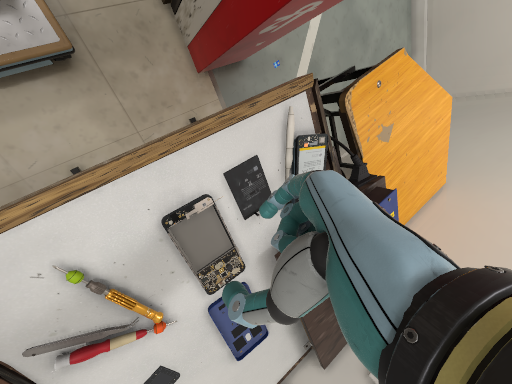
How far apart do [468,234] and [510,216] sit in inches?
5.90

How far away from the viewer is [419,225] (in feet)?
2.522

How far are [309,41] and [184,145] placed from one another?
4.215ft

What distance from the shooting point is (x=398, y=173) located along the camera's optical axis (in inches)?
26.29

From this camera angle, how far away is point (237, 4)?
0.539m

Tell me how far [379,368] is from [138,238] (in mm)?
277

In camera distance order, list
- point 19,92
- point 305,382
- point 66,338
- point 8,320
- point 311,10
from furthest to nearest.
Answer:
1. point 19,92
2. point 311,10
3. point 305,382
4. point 66,338
5. point 8,320

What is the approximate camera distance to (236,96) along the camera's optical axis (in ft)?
3.465

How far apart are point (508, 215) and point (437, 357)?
1.007 meters

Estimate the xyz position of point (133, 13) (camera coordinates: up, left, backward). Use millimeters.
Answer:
(660, 453, -782)

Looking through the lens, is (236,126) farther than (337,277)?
Yes

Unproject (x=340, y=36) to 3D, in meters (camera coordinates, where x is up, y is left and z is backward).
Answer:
(0.958, -0.521, -1.304)

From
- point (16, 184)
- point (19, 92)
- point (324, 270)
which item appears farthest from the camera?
point (16, 184)

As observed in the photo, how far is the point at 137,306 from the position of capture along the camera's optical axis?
0.907 feet

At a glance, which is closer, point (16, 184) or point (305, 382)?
point (305, 382)

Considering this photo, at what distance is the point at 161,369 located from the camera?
1.079ft

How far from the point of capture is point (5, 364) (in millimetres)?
229

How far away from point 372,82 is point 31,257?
26.31 inches

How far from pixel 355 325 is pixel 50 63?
0.998 metres

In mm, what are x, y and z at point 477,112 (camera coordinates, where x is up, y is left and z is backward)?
(500, -1394, -1331)

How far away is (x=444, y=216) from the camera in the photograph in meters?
0.765

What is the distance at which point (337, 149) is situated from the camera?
123.6 cm
